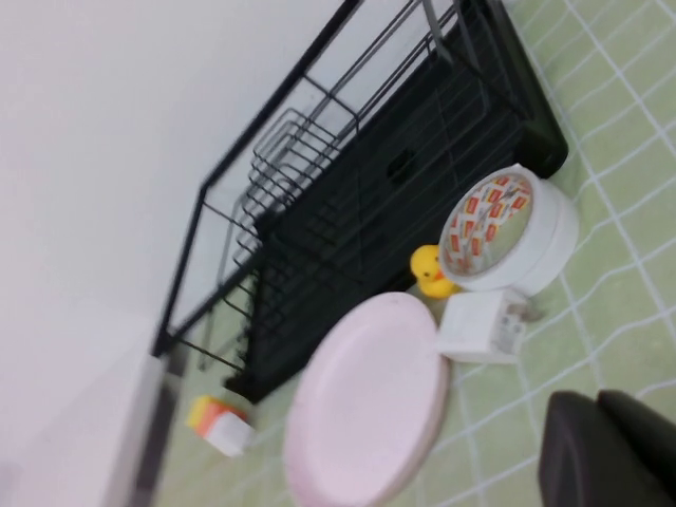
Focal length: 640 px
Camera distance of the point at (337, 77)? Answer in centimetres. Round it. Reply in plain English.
The depth at the point at (337, 77) is 73 centimetres.
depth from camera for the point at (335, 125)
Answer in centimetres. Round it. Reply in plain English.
The estimated depth of the point at (335, 125) from the camera is 77 centimetres.
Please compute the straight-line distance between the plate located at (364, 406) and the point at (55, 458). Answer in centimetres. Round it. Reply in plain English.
In the real scene, the plate located at (364, 406) and the point at (55, 458) are separated by 82 centimetres, point to point.
